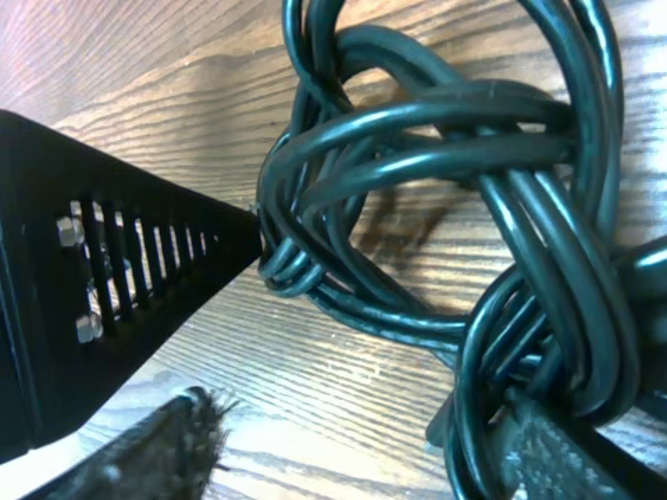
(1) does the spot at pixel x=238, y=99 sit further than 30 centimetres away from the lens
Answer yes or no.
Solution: No.
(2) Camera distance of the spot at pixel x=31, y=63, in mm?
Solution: 411
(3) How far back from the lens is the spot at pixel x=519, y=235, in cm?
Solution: 7.8
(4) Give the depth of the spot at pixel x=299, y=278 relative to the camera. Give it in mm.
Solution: 132
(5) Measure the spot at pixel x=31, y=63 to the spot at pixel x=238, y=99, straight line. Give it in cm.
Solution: 32.0
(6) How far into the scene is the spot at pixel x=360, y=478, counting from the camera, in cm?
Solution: 15.8
